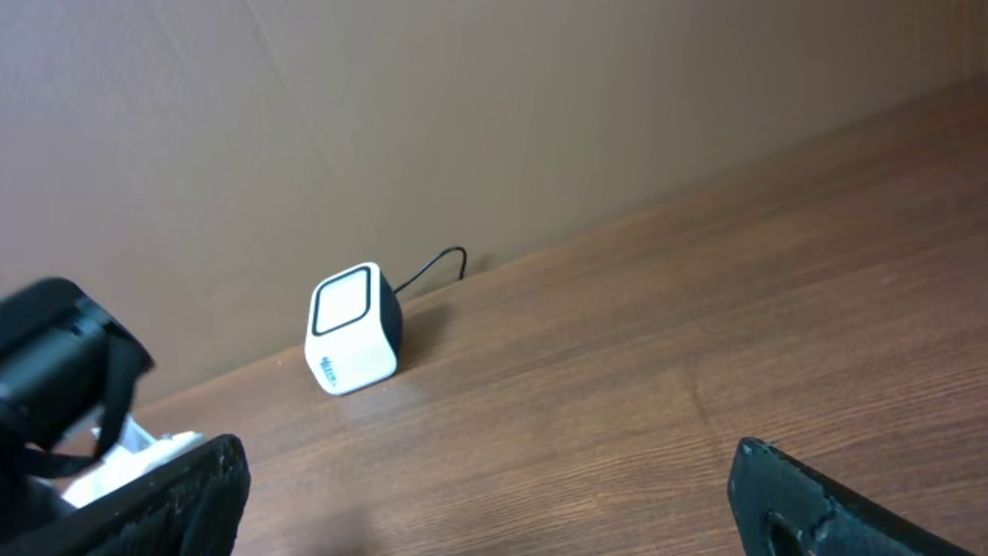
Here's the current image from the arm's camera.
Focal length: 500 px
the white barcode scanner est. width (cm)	11
